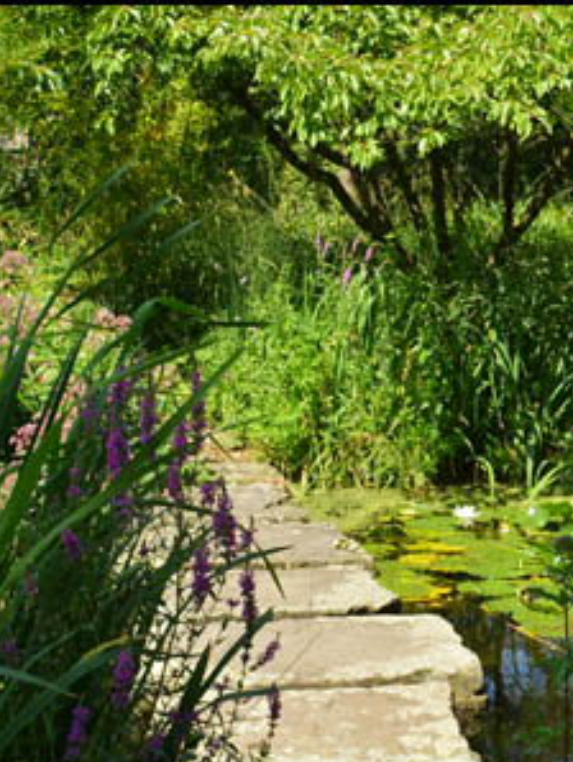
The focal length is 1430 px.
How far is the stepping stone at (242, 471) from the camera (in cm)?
582.0
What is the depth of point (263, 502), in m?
5.252
